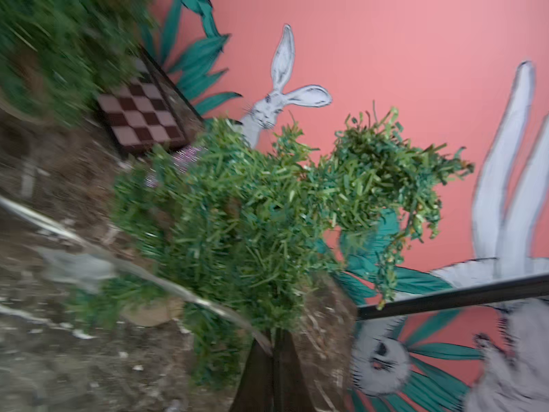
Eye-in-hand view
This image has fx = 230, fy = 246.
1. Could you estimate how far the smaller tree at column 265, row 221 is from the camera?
Estimated at 16.4 centimeters.
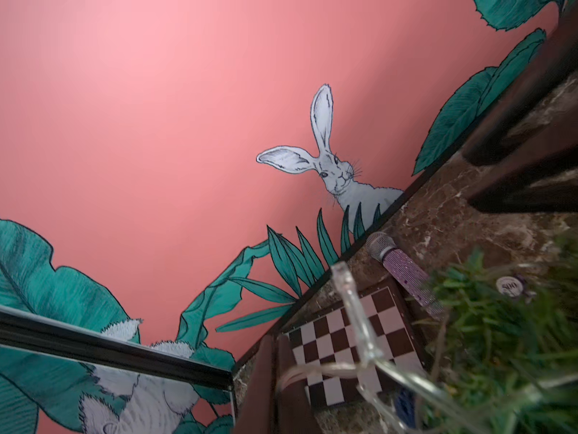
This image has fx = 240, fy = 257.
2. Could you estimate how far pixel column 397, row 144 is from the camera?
Estimated at 50.1 centimeters.
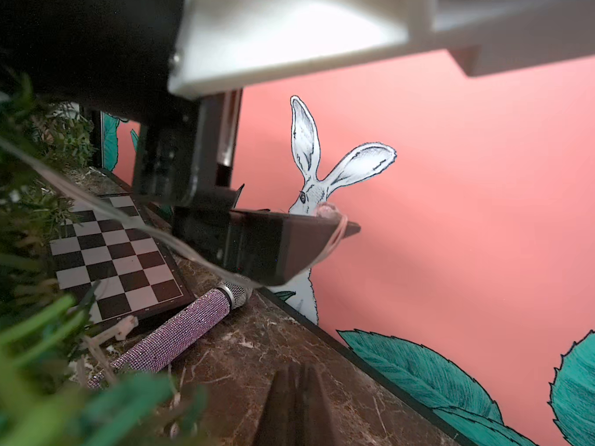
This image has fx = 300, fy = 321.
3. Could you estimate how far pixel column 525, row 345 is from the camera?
Estimated at 36.7 centimeters.
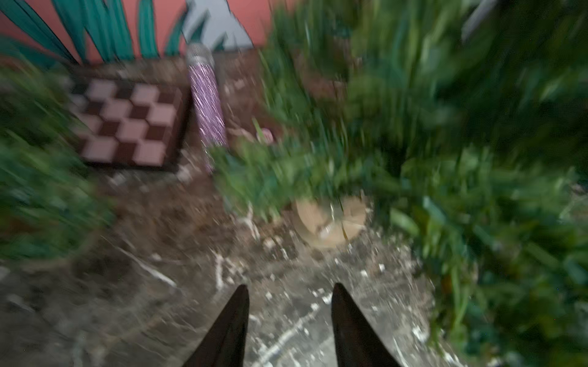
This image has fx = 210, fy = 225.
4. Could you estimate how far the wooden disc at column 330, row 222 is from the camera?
Estimated at 25.7 centimeters.
